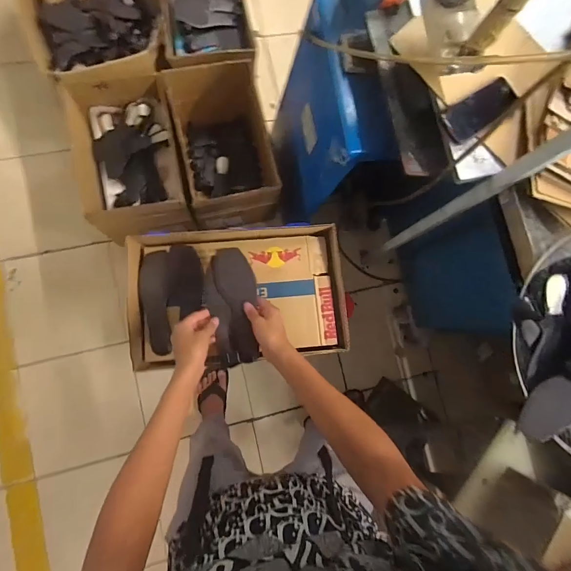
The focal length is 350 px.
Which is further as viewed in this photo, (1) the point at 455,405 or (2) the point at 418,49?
(1) the point at 455,405

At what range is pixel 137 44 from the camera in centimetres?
129.9

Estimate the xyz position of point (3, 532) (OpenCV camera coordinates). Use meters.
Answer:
(-1.010, 0.884, 1.267)

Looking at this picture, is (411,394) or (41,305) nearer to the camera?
(41,305)

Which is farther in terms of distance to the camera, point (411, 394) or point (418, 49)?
point (411, 394)

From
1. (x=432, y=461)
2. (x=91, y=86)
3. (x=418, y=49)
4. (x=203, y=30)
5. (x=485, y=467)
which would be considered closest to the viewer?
(x=418, y=49)

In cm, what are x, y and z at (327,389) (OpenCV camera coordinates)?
(6.4, 15.9, 54.3)

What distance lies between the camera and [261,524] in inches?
16.37

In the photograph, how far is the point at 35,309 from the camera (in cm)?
132.3

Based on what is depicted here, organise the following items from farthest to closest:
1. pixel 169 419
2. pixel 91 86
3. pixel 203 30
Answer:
pixel 203 30, pixel 91 86, pixel 169 419

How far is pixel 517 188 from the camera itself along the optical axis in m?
0.711

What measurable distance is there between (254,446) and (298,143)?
110.9 cm

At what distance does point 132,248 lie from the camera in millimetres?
769

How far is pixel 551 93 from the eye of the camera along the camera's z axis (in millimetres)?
648

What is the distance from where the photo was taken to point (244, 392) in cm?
137.2

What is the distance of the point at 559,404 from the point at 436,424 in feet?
3.235

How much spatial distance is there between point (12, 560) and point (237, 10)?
2058mm

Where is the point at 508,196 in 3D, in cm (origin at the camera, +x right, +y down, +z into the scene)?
(46.3, -18.4, 73.4)

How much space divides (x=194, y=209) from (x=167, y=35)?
2.047 ft

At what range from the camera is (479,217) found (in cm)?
121.0

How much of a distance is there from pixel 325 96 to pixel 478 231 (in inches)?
28.74

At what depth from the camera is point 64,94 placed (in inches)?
43.47

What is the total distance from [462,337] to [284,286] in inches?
38.42
